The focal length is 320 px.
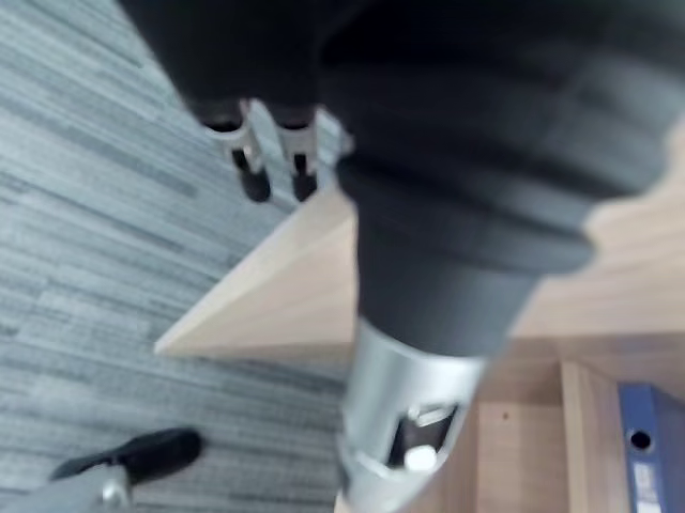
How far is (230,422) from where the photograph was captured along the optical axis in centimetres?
57.1

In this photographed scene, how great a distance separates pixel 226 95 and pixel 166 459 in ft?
1.975

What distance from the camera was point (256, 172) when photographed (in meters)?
0.152

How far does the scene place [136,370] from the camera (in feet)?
1.703

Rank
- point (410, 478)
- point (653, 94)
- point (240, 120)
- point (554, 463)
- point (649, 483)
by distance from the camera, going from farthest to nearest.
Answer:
1. point (554, 463)
2. point (649, 483)
3. point (410, 478)
4. point (240, 120)
5. point (653, 94)

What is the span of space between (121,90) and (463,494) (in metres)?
1.100

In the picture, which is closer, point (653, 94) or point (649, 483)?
point (653, 94)

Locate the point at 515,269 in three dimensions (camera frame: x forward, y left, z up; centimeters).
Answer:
(4.6, -2.3, -0.1)

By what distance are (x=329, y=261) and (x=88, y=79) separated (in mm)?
740

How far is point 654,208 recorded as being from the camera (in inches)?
3.89

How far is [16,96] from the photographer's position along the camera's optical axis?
532mm

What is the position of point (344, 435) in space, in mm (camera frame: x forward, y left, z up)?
(114, 2, -60)

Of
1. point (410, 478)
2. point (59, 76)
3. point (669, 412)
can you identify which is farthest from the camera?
point (59, 76)

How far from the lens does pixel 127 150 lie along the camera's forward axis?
0.606m

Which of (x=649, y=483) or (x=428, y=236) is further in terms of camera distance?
(x=649, y=483)

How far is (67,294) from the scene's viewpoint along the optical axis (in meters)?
0.499

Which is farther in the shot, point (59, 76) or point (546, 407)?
point (546, 407)

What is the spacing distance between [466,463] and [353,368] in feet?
2.682

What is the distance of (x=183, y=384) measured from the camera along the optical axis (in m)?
0.548

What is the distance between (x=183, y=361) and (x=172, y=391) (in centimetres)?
4.9

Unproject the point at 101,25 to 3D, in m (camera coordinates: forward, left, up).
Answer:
(0.643, 0.497, 0.475)

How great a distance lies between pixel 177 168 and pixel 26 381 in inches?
16.51

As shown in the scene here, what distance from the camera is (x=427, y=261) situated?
45mm
